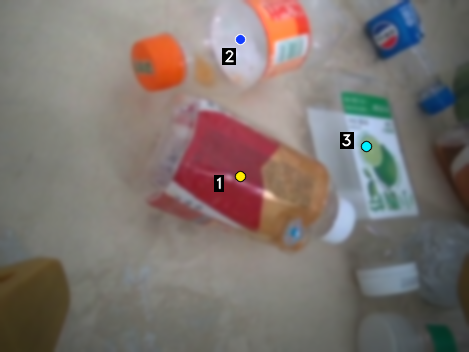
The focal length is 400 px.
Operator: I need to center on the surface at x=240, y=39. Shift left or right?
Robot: left
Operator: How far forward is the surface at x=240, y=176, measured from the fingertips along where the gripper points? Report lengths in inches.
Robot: about 4 inches
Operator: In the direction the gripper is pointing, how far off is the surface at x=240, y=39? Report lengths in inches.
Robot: about 7 inches
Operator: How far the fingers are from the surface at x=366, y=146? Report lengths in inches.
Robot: about 8 inches
